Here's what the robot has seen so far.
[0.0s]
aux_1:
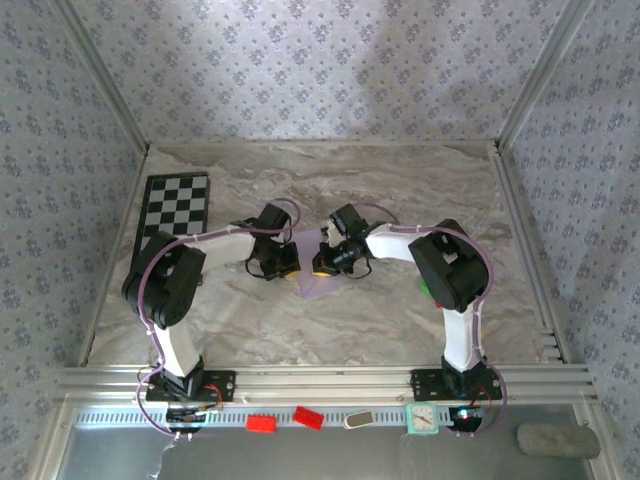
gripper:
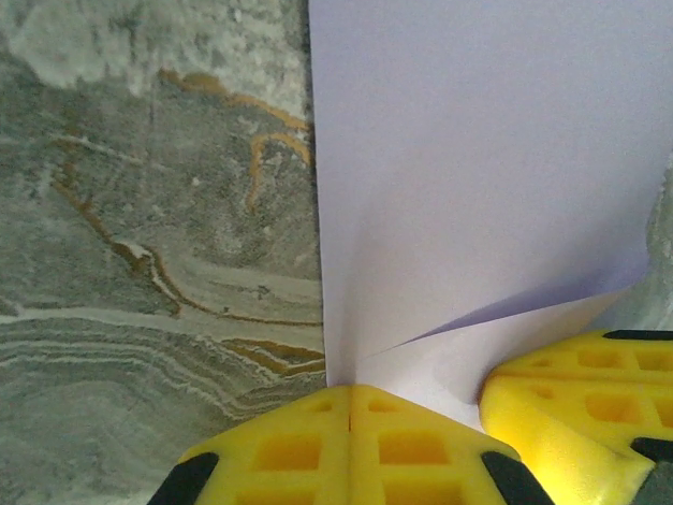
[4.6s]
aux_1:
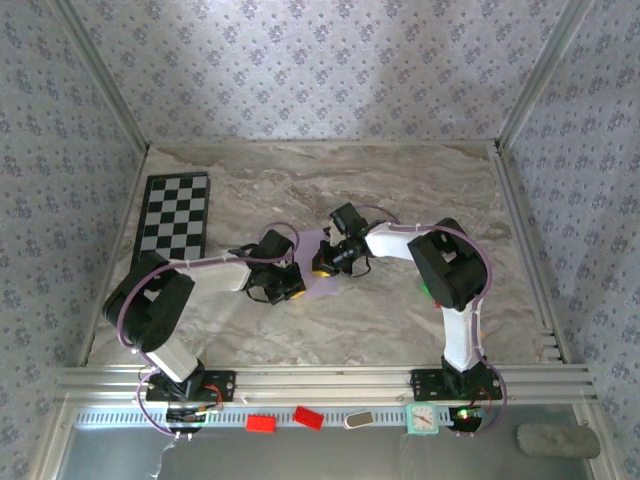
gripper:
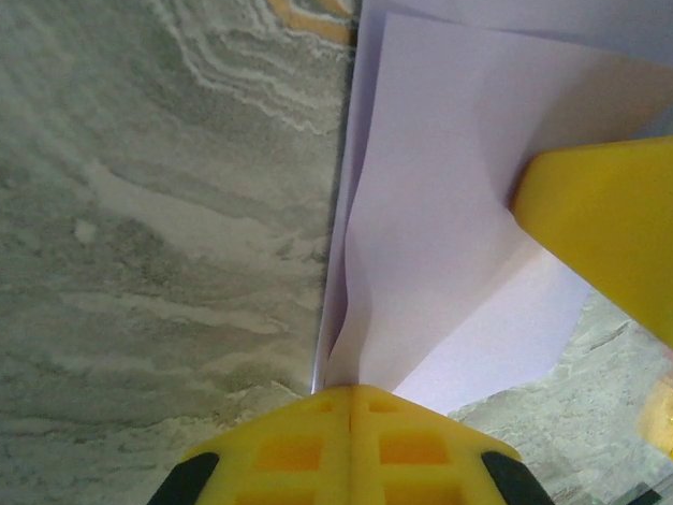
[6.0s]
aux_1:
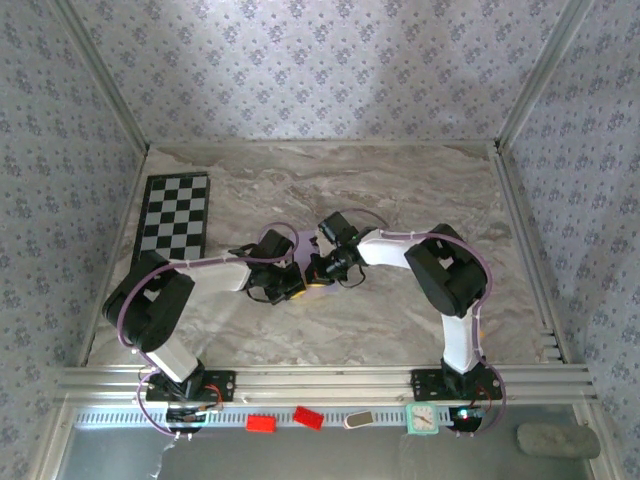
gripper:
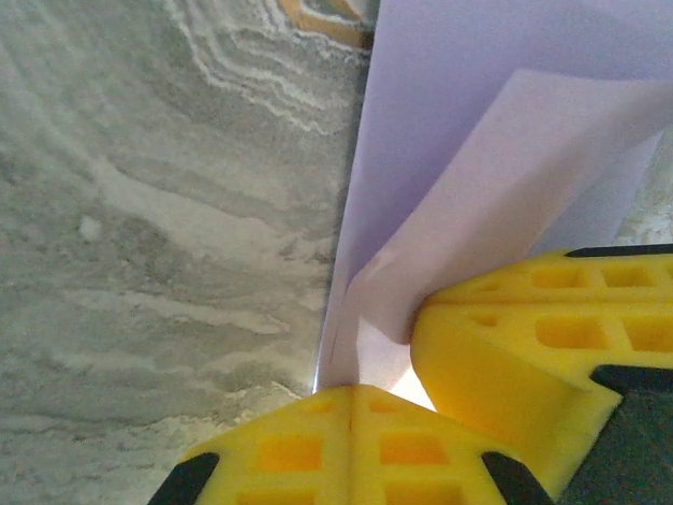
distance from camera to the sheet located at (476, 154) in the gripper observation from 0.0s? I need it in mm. 80 mm, roughly.
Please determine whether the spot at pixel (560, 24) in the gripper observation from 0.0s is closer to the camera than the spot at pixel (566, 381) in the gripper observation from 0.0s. yes
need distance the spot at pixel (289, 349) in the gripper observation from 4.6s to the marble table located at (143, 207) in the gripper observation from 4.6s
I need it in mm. About 37 mm.
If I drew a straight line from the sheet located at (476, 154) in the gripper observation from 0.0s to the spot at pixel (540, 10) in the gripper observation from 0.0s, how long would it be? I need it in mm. The distance is about 26 mm.
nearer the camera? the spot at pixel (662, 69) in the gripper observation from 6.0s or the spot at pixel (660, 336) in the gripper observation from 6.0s The closer one is the spot at pixel (660, 336) in the gripper observation from 6.0s.
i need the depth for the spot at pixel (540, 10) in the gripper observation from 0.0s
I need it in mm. Approximately 72 mm.
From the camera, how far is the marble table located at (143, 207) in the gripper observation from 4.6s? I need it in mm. About 54 mm.
